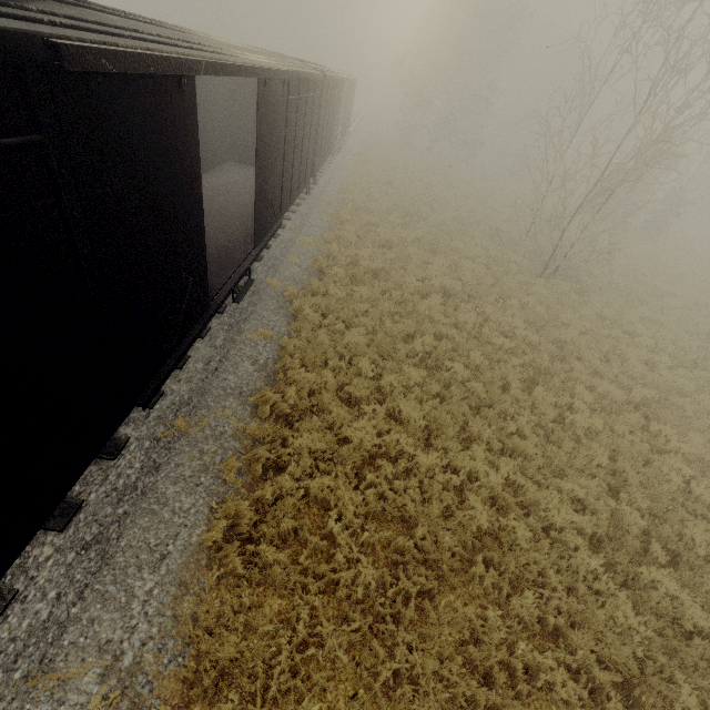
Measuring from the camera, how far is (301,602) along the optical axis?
4535 mm

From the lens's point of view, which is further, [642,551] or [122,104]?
[642,551]

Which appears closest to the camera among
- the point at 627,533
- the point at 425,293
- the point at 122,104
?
the point at 122,104

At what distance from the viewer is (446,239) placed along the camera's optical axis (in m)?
17.1

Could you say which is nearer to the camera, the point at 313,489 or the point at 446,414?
the point at 313,489

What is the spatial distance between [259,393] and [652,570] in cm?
715

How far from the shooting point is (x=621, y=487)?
24.2 ft

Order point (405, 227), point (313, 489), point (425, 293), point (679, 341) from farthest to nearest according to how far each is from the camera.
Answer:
point (405, 227) → point (679, 341) → point (425, 293) → point (313, 489)

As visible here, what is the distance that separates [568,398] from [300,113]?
11.0 m

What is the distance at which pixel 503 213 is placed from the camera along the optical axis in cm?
2473

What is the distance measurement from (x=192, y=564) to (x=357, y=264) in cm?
1086

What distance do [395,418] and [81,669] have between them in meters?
5.84

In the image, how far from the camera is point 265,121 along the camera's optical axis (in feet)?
24.5

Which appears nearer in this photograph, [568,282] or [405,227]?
[568,282]

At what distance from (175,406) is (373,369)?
175 inches

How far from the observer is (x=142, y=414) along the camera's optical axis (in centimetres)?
586

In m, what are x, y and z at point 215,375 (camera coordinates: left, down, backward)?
(2.77, 0.41, -7.07)

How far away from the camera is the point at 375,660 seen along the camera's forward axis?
4.51 meters

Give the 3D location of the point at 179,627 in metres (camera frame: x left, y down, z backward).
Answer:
(2.05, 3.17, -4.13)

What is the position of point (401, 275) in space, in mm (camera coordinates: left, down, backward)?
(-1746, -3008, -13461)

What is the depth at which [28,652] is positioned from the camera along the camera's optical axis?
3.55 meters
